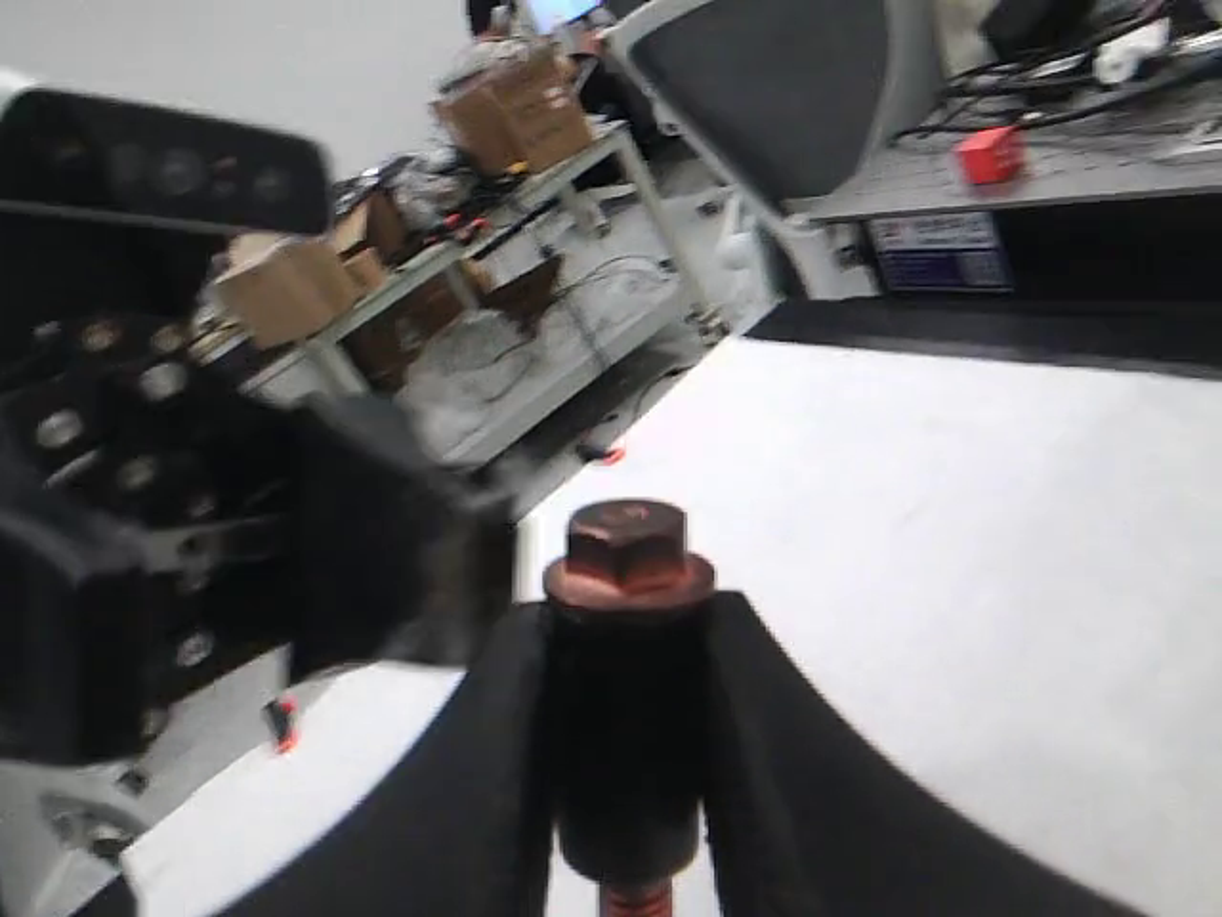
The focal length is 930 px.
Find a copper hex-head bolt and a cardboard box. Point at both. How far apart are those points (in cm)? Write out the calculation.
Copper hex-head bolt: at (631, 562), depth ≈ 10.6 cm
Cardboard box: at (520, 113), depth ≈ 237.7 cm
Offset across the image ≈ 82.7 cm
Depth offset = 237.7 - 10.6 = 227.1 cm
Straight-line distance = √(offset across the image² + depth offset²) = √(82.7² + 227.1²) = 241.7 cm
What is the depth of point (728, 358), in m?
0.83
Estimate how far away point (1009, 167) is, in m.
0.70
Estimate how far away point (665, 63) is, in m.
1.32
